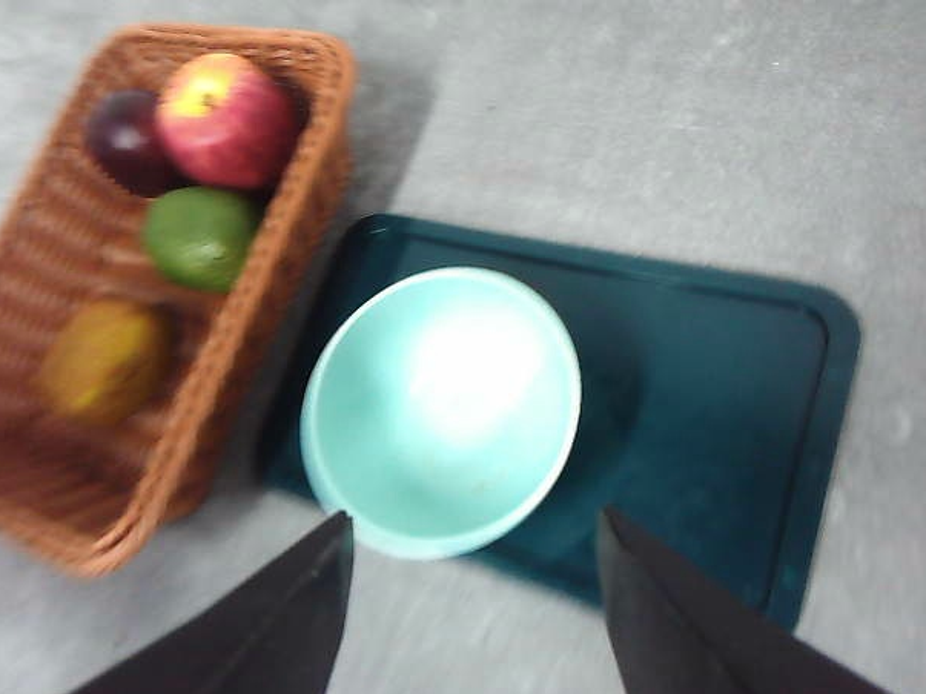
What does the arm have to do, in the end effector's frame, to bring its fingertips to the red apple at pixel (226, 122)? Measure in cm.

The TCP reaches the red apple at pixel (226, 122) after a tool-frame translation of 13 cm left, 6 cm up and 27 cm forward.

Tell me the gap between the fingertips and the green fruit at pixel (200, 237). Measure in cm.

29 cm, roughly.

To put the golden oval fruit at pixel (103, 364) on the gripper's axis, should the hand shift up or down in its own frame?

For pointing at the golden oval fruit at pixel (103, 364), the required vertical shift in the tool frame is down.

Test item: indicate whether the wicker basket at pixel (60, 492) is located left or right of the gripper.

I'd say left.

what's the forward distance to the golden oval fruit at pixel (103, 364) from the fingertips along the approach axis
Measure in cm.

Roughly 23 cm.

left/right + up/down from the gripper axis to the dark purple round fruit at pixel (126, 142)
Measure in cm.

To center the dark purple round fruit at pixel (126, 142) on the tool axis, the gripper moves 19 cm left and 5 cm up.

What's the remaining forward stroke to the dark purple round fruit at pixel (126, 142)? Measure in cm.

Roughly 29 cm ahead of the tips.

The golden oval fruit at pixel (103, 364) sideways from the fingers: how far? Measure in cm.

Something like 19 cm left.

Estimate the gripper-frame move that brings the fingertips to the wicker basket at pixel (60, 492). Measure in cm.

In the gripper's frame, the offset from the fingertips to the wicker basket at pixel (60, 492) is 21 cm left, 12 cm down and 21 cm forward.

